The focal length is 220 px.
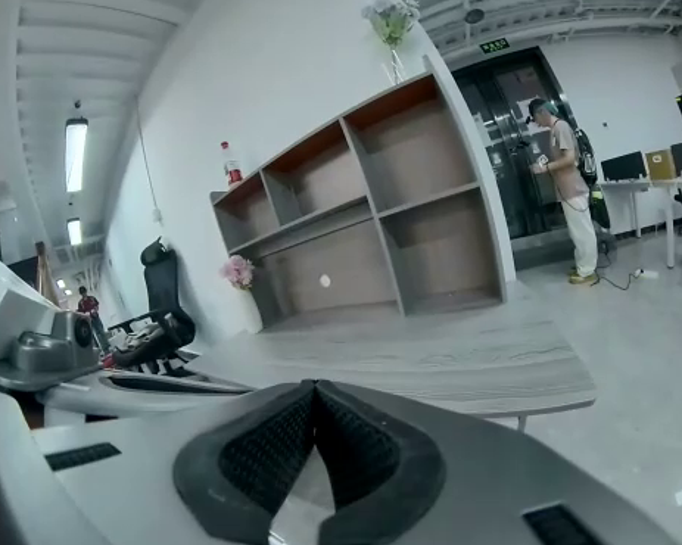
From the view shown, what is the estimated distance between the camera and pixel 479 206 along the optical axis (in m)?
0.51

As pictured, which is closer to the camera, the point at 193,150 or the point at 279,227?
the point at 279,227

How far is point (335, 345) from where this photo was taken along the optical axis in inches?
20.80

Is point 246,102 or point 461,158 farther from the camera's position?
point 246,102

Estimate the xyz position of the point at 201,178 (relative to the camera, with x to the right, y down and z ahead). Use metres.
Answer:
(-0.726, -0.502, 0.984)

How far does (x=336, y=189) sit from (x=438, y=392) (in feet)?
2.05

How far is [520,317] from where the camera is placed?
1.234 ft

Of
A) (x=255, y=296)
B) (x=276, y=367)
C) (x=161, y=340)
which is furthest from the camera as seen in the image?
(x=161, y=340)

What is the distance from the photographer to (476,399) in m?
0.25

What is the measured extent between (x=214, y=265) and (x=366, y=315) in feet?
2.99

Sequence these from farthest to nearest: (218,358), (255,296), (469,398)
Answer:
(255,296) → (218,358) → (469,398)

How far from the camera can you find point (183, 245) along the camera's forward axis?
48.30 inches

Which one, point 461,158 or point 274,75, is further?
point 274,75

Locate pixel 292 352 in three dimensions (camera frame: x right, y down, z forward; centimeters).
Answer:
(-12.4, 21.0, 54.8)

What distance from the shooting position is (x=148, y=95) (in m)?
1.09

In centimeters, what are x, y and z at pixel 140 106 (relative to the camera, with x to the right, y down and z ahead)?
(-163.2, -142.7, 116.9)

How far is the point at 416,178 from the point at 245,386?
0.69 meters

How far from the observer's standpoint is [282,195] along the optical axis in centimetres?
70.9

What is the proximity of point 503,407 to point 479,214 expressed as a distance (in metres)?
0.47

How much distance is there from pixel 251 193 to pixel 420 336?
2.534ft

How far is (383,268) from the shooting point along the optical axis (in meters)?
0.70

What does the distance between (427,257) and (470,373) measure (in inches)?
15.30

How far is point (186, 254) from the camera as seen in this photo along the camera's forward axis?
4.051 ft
